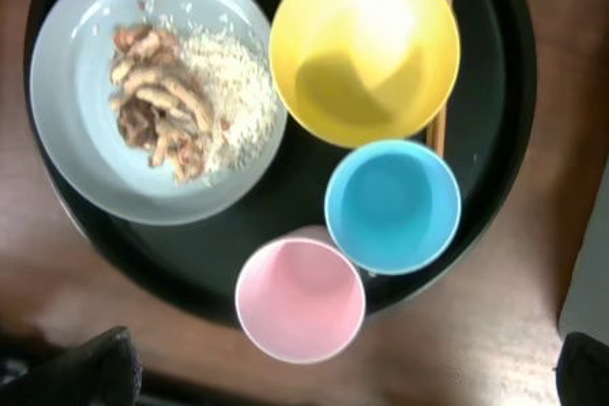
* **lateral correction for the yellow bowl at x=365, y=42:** right
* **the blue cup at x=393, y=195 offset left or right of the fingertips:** right: 35 millimeters
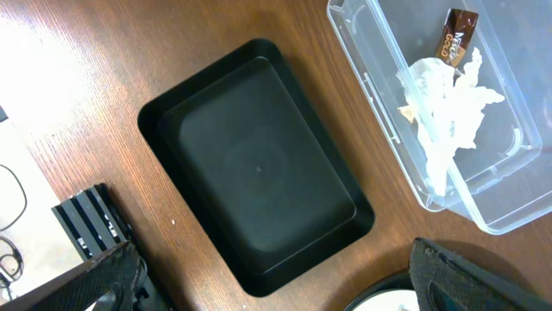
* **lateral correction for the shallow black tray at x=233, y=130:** left
